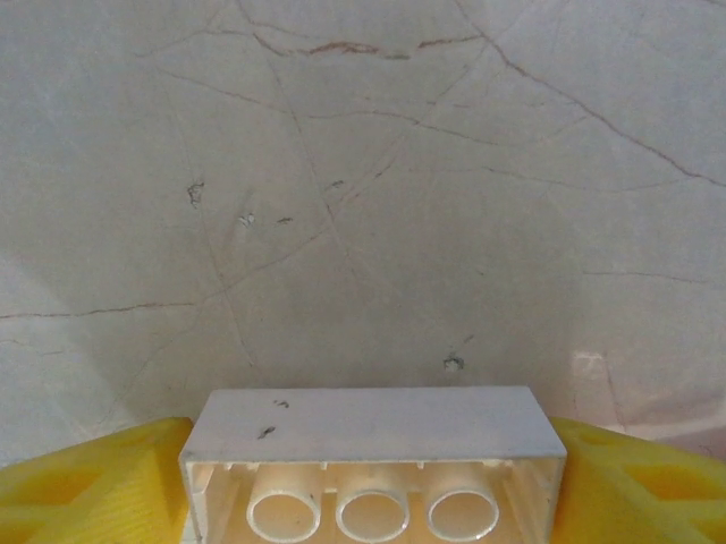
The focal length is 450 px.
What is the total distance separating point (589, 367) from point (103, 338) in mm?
101

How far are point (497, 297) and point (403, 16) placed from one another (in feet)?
0.172

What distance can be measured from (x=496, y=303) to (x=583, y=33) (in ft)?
0.158

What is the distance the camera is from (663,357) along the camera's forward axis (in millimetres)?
92

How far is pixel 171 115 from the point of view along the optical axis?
0.075 metres

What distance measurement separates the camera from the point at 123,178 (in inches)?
3.12

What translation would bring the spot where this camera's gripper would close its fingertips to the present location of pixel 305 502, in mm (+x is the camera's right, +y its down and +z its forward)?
(-10, 4, -17)

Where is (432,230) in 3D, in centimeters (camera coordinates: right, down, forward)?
(1.4, -0.8, 8.2)

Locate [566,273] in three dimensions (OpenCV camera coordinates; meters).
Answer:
(0.040, 0.000, 0.085)

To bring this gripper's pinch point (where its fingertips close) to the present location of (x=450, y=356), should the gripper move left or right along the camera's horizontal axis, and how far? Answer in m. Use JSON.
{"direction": "right", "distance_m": 0.019}

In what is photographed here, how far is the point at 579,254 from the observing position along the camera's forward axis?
0.084 meters

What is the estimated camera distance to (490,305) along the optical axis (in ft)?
0.287

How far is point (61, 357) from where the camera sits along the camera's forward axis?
93 mm

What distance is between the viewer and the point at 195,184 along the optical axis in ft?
0.261

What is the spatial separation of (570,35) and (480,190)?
28mm

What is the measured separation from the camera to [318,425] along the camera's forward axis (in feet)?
0.262

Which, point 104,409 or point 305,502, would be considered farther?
point 104,409

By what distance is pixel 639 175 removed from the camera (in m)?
0.078

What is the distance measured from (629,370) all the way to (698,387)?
0.016 meters

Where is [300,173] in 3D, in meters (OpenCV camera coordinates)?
(-0.010, -0.018, 0.079)

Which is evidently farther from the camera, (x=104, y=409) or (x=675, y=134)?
(x=104, y=409)

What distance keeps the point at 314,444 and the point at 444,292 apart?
0.121 ft

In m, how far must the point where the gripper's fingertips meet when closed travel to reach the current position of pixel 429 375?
0.020
